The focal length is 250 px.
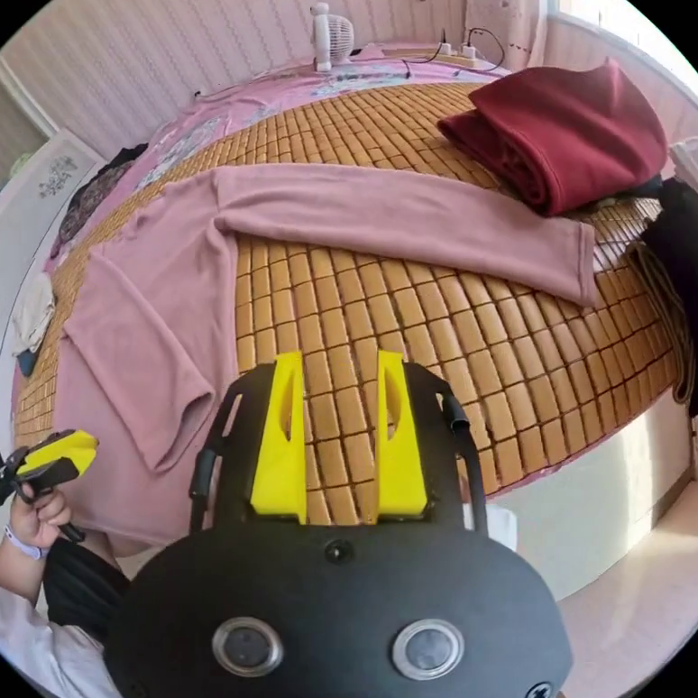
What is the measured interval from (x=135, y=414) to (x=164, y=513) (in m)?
0.126

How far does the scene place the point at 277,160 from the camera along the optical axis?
0.360 meters

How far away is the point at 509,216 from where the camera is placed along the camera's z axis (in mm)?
235

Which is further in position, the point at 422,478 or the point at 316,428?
the point at 316,428

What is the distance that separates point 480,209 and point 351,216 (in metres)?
0.150

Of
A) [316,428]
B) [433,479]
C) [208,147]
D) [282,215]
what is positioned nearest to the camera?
[433,479]

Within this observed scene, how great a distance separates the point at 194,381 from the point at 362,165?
0.362 metres

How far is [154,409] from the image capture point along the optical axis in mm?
238

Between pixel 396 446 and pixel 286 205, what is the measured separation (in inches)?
12.30

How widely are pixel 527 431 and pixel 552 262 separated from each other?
0.175m

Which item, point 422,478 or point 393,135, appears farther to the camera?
point 393,135

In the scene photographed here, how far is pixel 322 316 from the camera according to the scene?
239 millimetres

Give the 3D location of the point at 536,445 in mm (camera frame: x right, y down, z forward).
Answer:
(162, 81, 174)

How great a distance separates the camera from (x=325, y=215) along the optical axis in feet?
0.882

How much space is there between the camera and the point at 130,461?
225 mm

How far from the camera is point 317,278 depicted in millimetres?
255

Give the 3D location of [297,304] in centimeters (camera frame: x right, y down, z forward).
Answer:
(-5.2, -4.5, 24.8)

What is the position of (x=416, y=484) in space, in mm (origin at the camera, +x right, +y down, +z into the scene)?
(19, 37, 62)

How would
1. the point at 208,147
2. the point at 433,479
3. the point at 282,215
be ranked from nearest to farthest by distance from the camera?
the point at 433,479
the point at 282,215
the point at 208,147

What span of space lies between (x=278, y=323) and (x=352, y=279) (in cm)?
8.6

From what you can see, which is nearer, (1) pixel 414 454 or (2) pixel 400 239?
(1) pixel 414 454

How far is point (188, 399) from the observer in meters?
0.230

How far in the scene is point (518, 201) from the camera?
23.9 centimetres
